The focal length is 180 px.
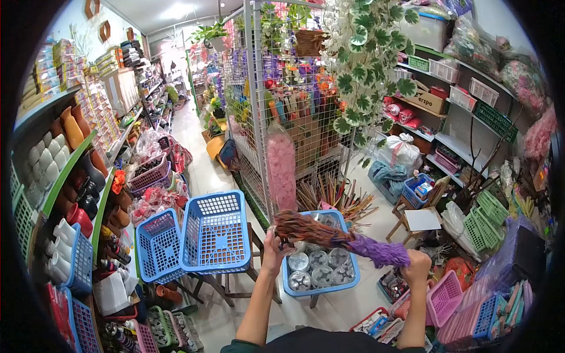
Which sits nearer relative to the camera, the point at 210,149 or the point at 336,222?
the point at 336,222

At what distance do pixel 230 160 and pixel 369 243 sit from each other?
161.0 cm

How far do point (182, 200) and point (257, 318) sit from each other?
62.38 inches

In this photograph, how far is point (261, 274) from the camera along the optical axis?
0.374m

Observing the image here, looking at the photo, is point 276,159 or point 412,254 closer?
point 412,254

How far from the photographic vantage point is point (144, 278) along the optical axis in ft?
1.860

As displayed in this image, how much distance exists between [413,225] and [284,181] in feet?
3.668

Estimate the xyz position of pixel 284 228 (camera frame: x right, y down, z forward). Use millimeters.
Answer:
(-4, 121, 399)

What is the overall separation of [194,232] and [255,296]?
0.580 metres

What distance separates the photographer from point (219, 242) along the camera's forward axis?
2.641ft

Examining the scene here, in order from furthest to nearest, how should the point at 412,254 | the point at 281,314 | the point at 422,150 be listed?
the point at 422,150 > the point at 281,314 > the point at 412,254

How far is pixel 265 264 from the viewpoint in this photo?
38.2cm

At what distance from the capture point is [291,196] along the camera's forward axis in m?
1.069

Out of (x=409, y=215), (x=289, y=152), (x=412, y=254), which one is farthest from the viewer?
(x=409, y=215)

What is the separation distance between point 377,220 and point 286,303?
136.9 cm

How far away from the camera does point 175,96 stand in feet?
15.971

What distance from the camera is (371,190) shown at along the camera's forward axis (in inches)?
81.23

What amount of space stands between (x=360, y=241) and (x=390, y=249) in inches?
3.04

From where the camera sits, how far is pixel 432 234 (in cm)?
122.7

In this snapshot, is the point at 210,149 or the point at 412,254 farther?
the point at 210,149

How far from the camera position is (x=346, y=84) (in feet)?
1.915

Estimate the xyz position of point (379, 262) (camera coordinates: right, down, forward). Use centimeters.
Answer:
(21.4, 20.2, 34.0)

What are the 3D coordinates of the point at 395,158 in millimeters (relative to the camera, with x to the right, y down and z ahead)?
(1305, -197, 1875)
